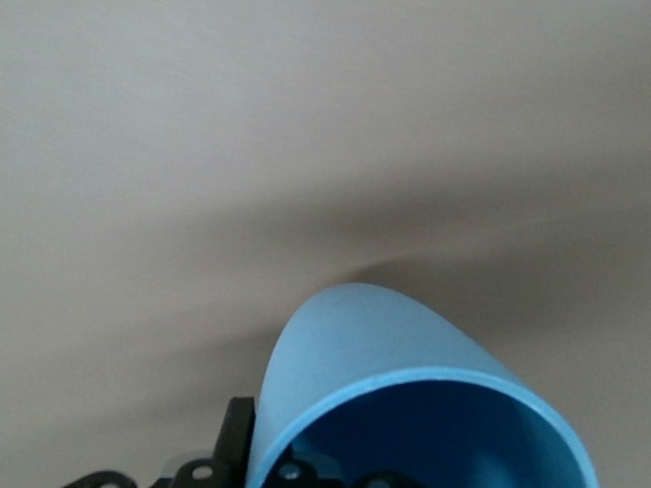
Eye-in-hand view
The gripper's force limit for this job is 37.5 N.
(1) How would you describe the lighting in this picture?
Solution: Dim, with soft shadows
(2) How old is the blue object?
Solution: I can't tell its age from a photo.
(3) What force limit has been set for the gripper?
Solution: The gripper's force limit is set to 37.5 N.
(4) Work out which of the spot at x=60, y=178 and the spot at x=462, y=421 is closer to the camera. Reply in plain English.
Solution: The spot at x=462, y=421 is in front.
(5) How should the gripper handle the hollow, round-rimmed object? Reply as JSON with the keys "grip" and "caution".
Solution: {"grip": "hold the wall gently near the rim", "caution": "avoid squeezing hard enough to bend or crack the wall"}
